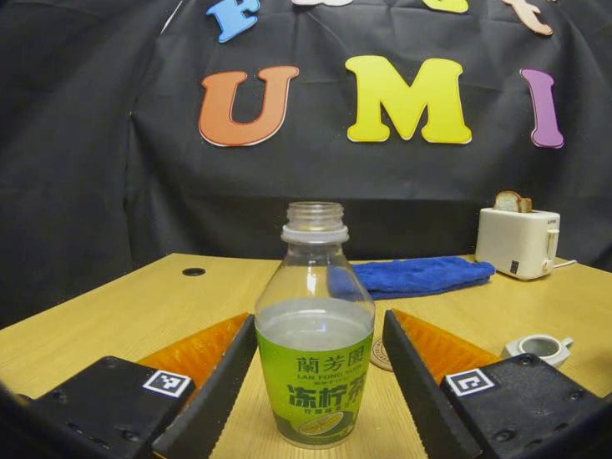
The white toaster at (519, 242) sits 0.427 metres from the camera.
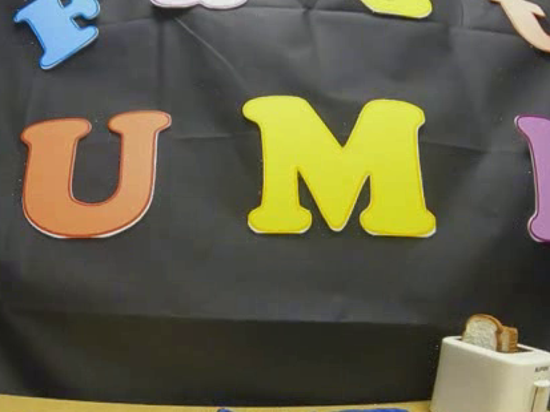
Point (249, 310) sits 0.676 metres from the camera.
